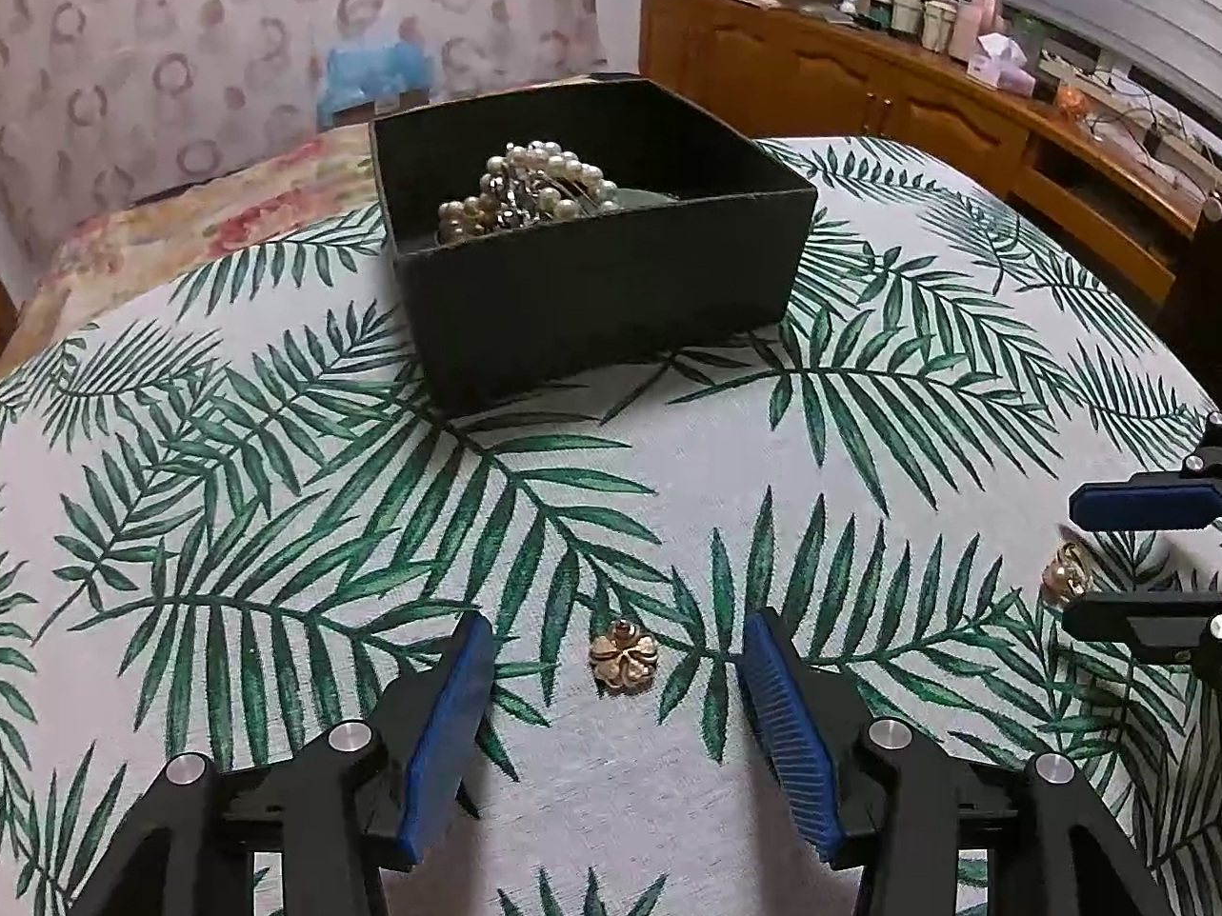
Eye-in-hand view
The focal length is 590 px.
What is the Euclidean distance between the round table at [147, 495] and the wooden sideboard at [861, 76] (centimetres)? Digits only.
155.7

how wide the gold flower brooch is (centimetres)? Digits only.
1.6

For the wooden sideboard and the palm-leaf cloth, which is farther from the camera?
wooden sideboard

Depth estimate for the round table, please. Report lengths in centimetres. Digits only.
14.9

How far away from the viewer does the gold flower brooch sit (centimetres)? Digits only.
12.9

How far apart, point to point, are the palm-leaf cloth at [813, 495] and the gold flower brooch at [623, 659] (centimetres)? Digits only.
7.3

